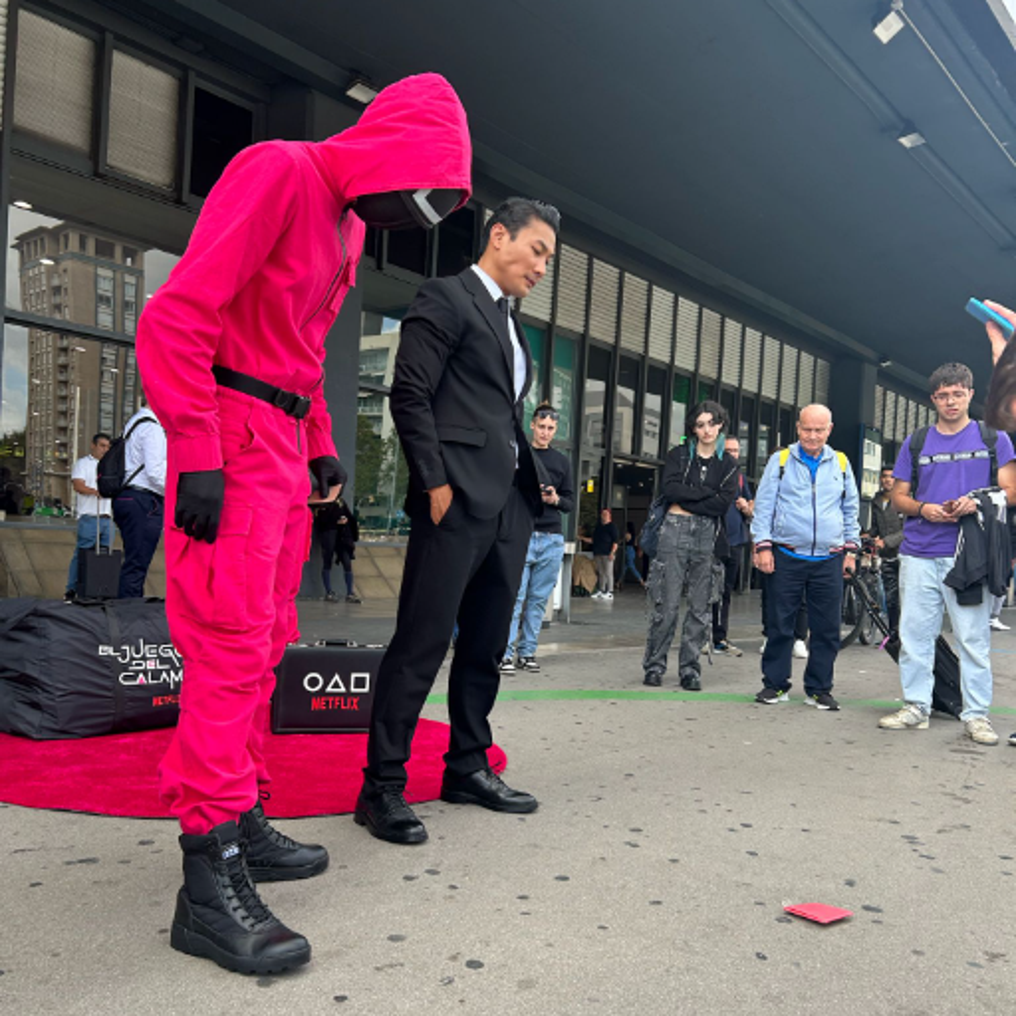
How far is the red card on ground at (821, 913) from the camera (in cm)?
255.3
